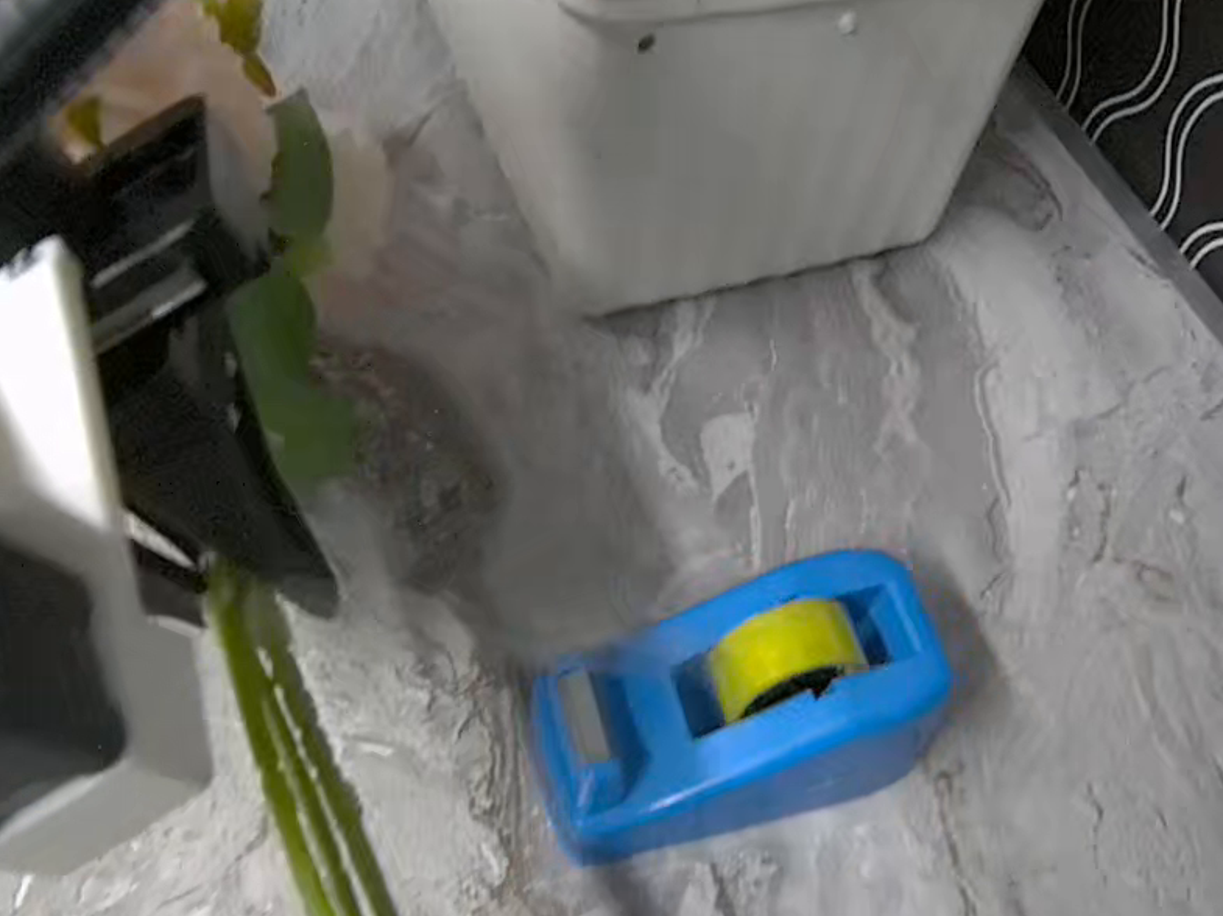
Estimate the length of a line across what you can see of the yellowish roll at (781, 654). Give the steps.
Physical size ~ 4.1 cm
Edges: (710, 681), (853, 627)
Apparent size = sqrt((853 - 710)**2 + (681 - 627)**2) = 153 px
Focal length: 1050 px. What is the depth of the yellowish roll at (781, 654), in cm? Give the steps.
Distance from the camera = focal length * physical size / apparent size = 1050 * 4.1 / 153 = 28.1 cm
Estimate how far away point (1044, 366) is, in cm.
42.1
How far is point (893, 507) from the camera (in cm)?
37.7
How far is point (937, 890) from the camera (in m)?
0.315
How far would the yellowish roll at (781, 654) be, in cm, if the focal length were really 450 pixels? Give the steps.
Distance from the camera = focal length * physical size / apparent size = 450 * 4.1 / 153 = 12.1 cm
